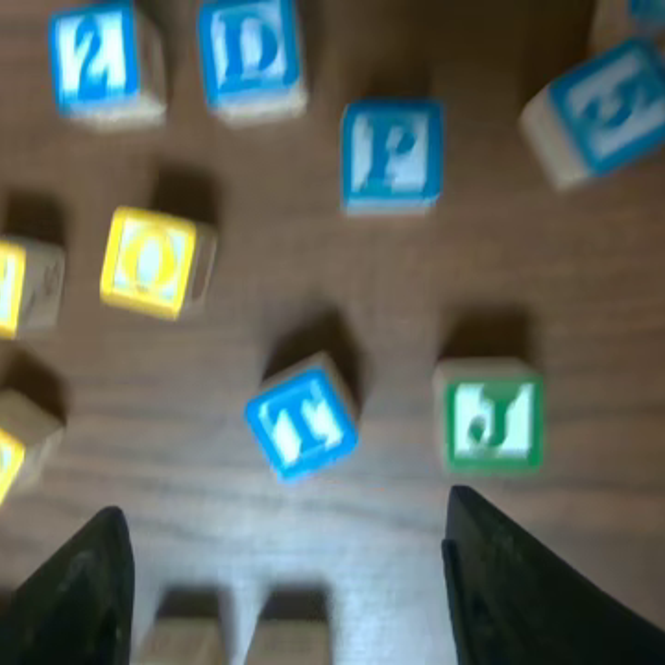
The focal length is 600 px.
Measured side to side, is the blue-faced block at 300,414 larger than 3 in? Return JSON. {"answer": false}
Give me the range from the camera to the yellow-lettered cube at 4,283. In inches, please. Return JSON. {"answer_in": 8.3}
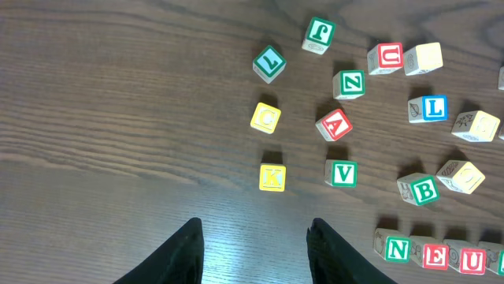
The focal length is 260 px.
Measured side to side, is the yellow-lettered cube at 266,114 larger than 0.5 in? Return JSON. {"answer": true}
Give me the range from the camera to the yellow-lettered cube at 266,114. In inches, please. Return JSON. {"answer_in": 12.1}
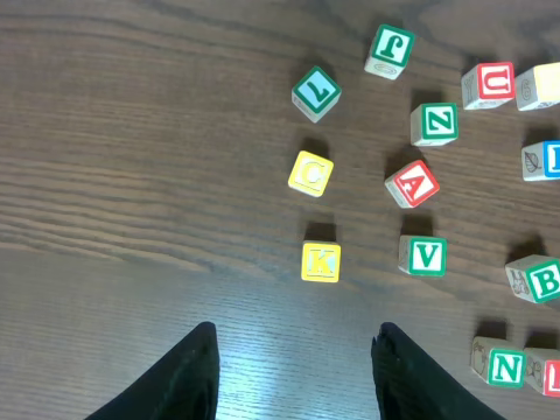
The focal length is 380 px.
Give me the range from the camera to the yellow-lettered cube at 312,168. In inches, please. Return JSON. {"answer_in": 12.1}
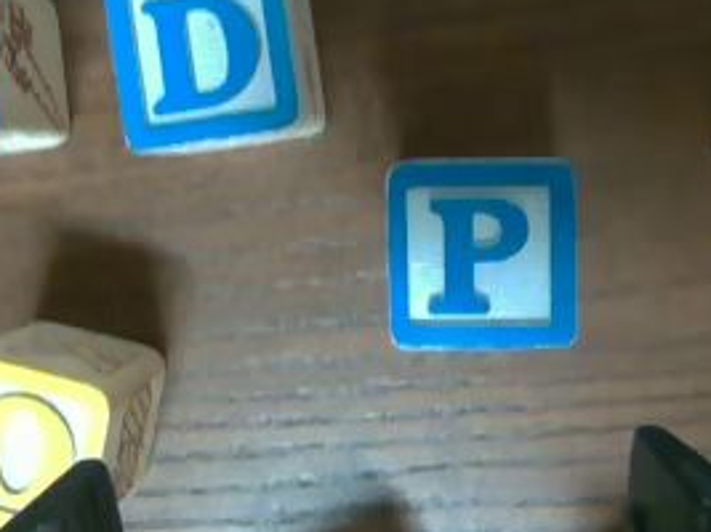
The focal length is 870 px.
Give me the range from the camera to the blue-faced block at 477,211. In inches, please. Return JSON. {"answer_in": 5.4}
